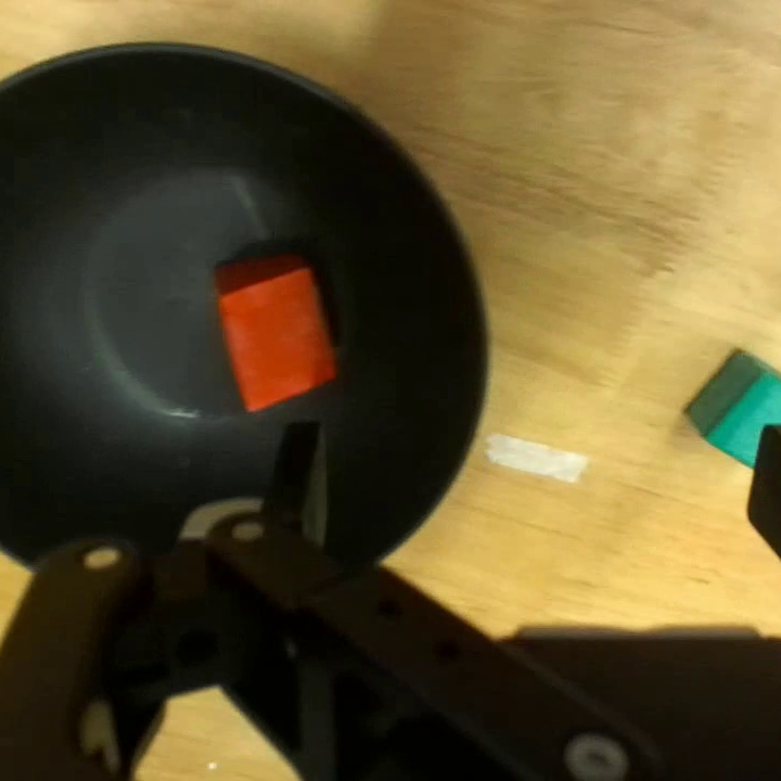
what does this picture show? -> it's a view from above of a wooden surface with a black bowl holding a red block, a green block off to the right, and dark gripper parts in front.
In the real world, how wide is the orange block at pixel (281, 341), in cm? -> I'd put it at 3.4 cm.
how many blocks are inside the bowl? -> there's just one block in the bowl.
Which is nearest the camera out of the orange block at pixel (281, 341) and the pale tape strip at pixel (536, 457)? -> The closer one is the orange block.
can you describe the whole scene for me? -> a big black bowl sits on a light wooden surface with a red block inside it. to the right there's a small whitish strip stuck on the wood and a green block partly cut off by the edge of the photo. dark mechanical gripper parts cover much of the bottom.
